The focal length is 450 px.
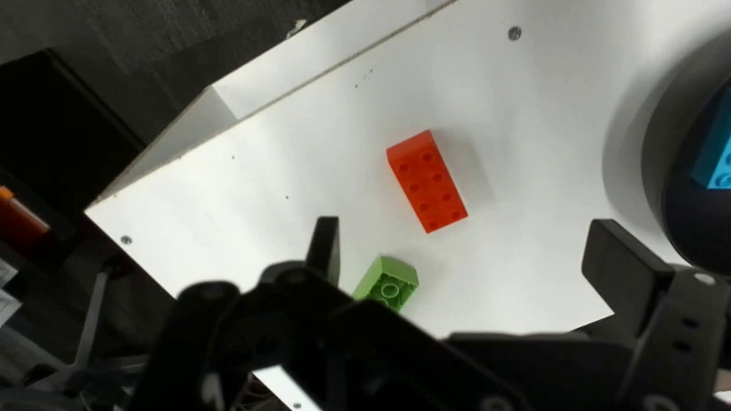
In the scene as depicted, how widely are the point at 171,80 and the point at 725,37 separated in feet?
3.831

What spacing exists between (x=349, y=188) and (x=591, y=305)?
224mm

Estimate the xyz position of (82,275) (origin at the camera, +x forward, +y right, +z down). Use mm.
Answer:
(1463, -896, 224)

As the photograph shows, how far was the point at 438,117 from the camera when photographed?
0.293 m

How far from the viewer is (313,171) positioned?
308mm

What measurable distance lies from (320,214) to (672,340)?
0.844ft

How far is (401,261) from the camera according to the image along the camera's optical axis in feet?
1.133

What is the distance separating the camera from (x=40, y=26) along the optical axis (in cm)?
109.9

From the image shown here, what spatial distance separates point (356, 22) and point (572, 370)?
1.798 ft

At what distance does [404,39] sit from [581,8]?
0.105 meters

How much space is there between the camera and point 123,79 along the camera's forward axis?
116.1cm

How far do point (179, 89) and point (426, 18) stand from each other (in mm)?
1063

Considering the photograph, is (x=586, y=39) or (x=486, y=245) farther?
(x=486, y=245)

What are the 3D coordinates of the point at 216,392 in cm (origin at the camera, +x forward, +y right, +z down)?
(8.1, -2.6, 3.3)

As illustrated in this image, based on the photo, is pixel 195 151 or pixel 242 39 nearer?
pixel 195 151

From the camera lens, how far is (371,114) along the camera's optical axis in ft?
0.957

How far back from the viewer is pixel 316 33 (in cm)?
57.1

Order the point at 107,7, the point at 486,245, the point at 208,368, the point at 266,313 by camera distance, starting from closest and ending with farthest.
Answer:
the point at 208,368 < the point at 266,313 < the point at 486,245 < the point at 107,7

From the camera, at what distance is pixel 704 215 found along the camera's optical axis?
306mm

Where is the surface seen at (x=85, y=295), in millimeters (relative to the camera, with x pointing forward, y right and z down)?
(1499, -909, 294)

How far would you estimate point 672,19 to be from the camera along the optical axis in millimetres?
266

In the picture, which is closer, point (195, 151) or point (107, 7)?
point (195, 151)

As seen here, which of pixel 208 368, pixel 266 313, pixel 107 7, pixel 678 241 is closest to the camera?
pixel 208 368
